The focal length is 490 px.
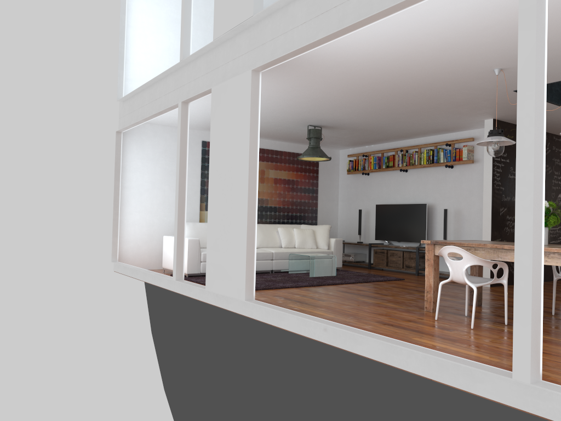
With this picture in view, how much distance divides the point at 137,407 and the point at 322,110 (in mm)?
5634

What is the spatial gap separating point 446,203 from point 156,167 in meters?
5.08

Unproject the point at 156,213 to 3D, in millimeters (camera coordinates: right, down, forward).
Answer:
(-2144, 52, 8394)

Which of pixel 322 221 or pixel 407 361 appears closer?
pixel 407 361

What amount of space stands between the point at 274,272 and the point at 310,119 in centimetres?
260

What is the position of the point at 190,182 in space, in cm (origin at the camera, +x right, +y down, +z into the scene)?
(-162, -50, 876)

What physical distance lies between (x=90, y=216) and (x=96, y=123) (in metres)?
1.78

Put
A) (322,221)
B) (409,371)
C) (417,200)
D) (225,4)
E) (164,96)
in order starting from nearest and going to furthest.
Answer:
(409,371)
(225,4)
(164,96)
(417,200)
(322,221)

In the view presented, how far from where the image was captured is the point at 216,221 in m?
4.86

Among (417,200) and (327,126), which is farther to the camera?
(417,200)

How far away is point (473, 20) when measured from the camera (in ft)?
12.5

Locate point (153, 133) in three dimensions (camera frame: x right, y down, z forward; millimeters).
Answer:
(-2185, -1326, 8369)

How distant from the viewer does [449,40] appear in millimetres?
4243

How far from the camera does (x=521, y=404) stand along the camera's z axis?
2383 millimetres

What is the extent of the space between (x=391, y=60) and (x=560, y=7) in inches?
61.5

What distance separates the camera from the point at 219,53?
5.14 meters

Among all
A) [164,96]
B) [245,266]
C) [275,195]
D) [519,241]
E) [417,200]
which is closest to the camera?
[519,241]

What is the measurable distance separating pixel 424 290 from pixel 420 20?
3888 mm

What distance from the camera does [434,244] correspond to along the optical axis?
5.00 meters

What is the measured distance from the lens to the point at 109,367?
8.22 metres

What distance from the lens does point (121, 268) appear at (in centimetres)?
763

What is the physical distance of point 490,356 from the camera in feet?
11.0

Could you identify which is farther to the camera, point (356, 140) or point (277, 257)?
point (356, 140)
